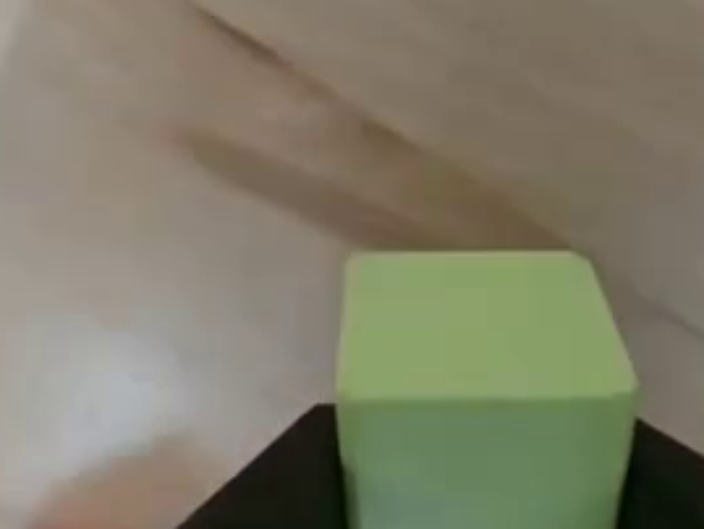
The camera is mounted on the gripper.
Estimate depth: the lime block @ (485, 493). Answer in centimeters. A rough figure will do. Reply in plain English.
Looks like 9 centimetres.

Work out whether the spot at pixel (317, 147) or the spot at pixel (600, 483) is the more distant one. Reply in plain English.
The spot at pixel (317, 147) is the more distant one.

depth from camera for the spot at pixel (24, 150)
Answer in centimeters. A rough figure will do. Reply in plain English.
I'd estimate 12 centimetres.

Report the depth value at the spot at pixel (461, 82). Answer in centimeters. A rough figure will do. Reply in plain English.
11 centimetres.

